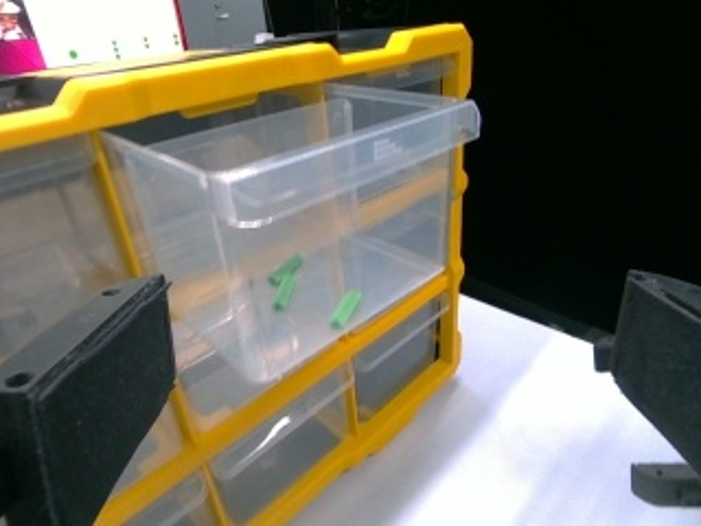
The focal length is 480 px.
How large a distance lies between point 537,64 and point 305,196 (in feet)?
3.772

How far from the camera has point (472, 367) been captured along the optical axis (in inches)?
18.85

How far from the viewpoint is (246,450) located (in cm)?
28.7

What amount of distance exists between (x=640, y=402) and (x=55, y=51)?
176.6cm

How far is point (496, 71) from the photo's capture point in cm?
117.9

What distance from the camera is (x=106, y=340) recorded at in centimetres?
7.1

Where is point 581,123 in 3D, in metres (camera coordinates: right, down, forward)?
(0.525, -0.317, 1.086)

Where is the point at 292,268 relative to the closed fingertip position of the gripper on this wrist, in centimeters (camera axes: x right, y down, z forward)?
(-2.7, -0.6, 4.8)

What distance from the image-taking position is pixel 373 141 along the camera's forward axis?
15.7 cm

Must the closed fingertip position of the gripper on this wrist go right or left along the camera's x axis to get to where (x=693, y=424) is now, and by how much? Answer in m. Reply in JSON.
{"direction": "right", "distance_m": 0.050}

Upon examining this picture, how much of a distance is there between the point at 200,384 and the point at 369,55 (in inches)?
8.15

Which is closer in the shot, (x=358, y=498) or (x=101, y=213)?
(x=101, y=213)

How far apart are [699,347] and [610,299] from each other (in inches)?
52.30

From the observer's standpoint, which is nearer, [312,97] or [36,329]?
[36,329]

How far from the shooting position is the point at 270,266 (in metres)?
0.154

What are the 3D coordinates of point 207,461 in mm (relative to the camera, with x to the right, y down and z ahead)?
(-82, 113, 269)

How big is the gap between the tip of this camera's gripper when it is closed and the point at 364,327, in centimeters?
23.9

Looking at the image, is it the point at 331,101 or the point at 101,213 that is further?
the point at 331,101

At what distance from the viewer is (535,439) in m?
0.396

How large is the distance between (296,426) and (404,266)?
15.6cm

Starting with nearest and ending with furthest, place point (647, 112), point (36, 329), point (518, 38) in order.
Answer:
point (36, 329), point (647, 112), point (518, 38)

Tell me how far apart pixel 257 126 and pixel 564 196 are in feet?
3.741

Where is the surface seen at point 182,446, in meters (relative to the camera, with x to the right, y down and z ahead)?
(-0.093, 0.101, 0.261)

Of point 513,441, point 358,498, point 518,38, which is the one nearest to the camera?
point 358,498

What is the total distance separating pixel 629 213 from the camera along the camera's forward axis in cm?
109.9

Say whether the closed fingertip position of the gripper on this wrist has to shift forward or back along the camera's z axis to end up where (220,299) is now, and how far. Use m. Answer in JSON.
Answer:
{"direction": "forward", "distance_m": 0.049}

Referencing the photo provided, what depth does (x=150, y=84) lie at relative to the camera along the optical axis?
18.9 cm
